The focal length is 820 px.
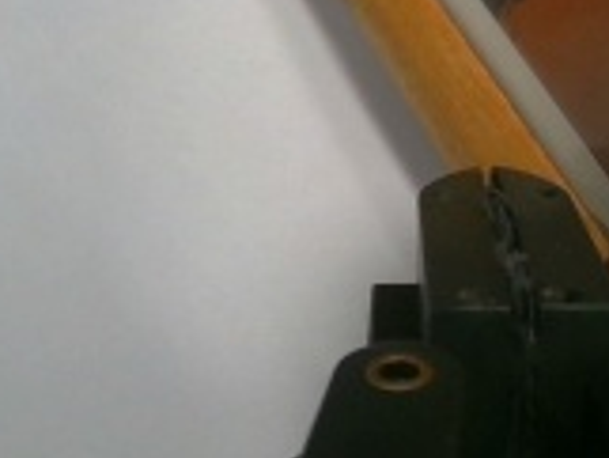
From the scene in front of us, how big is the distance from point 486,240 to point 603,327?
16 mm

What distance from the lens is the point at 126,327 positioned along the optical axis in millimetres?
122

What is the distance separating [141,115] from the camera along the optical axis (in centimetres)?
13.8

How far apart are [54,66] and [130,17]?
0.050 ft

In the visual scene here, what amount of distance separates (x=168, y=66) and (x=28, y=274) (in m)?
0.041

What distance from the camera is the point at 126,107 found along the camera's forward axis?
0.139 metres

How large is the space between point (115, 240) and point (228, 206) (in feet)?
0.058

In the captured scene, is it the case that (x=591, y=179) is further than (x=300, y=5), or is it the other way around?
(x=300, y=5)

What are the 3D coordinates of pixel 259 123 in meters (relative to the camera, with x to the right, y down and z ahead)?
(-0.007, -0.017, 0.135)

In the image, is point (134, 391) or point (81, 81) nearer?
point (134, 391)

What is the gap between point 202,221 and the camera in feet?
0.419

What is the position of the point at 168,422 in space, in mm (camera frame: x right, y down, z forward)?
(-18, 26, 115)

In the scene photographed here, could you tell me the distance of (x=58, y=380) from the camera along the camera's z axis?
120 mm

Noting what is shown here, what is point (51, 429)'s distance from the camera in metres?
0.117

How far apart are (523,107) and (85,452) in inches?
2.88

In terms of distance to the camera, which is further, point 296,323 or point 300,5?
point 300,5

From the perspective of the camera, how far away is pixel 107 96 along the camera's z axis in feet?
0.462

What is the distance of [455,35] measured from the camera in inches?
4.64

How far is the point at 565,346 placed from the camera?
0.071 m

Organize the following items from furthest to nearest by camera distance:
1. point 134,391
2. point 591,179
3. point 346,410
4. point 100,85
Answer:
point 100,85 → point 134,391 → point 591,179 → point 346,410

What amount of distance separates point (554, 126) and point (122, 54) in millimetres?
81

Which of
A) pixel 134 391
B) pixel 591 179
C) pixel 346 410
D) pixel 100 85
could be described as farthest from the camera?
pixel 100 85

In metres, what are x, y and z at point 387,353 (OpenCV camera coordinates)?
(0.007, 0.011, 0.072)
